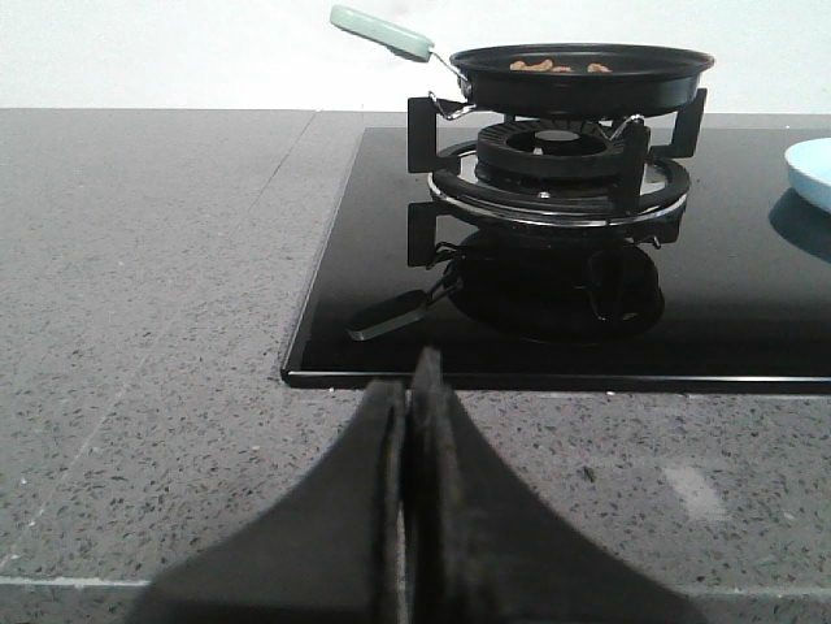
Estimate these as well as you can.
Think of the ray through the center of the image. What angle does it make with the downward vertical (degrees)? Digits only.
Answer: 61
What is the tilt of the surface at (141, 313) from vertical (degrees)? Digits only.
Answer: 90
